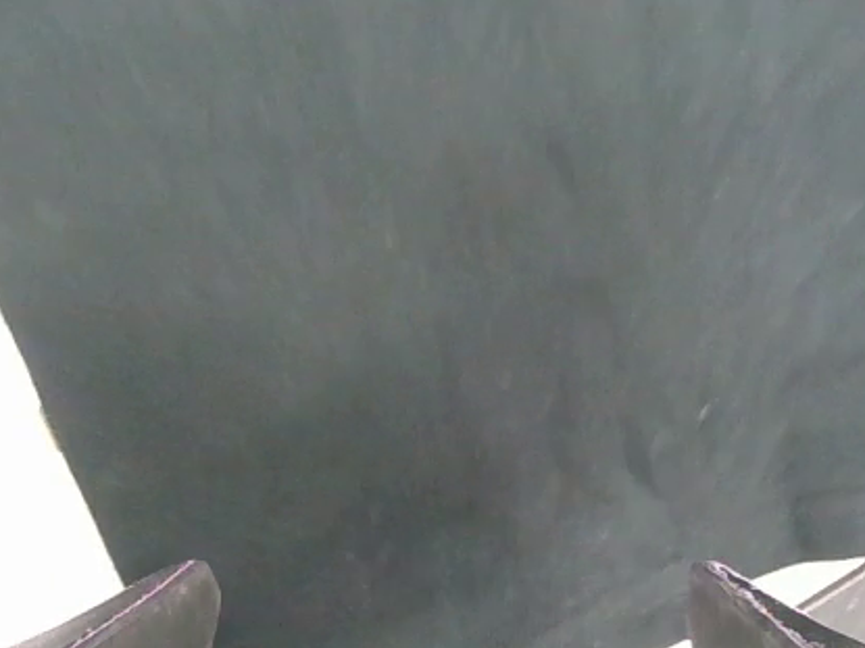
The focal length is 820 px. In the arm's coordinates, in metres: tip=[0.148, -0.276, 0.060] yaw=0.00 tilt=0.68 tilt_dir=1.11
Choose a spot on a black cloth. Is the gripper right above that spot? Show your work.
Black cloth: at (459, 288)
Going straight down, the gripper lands at: (383, 500)
Offset right in the picture ≈ 0.019 m
Offset up in the picture ≈ 0.049 m
Picture right, in the arm's axes = (cos(yaw), sin(yaw)) = (cos(0.00), sin(0.00)) = (1.000, 0.000)
Picture up, in the arm's axes = (-sin(yaw), cos(yaw)) = (0.000, 1.000)
Move = offset right × picture right + offset up × picture up = 0.019 × (1.000, 0.000) + 0.049 × (0.000, 1.000) = (0.019, 0.049) m
New position = tip + move = (0.148, -0.276) + (0.019, 0.049) = (0.167, -0.227) m
Length of the move = √(0.019² + 0.049²) = 0.053 m
Lined up (within 0.02 m)? 0.053 ≥ 0.02, so no
